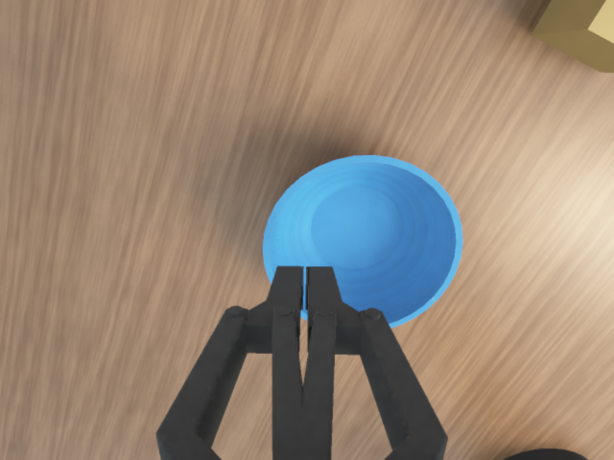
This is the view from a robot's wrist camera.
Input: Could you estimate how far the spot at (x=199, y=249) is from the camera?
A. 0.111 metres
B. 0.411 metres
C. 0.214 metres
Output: C
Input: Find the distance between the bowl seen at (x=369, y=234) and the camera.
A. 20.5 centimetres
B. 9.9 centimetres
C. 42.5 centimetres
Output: A
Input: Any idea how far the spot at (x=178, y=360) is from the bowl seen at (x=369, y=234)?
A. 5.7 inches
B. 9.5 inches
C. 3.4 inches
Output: A
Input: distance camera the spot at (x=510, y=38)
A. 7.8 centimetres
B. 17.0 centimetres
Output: B
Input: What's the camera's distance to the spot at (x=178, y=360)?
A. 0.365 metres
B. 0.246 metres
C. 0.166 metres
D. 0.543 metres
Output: B
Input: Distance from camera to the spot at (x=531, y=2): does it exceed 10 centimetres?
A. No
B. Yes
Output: B
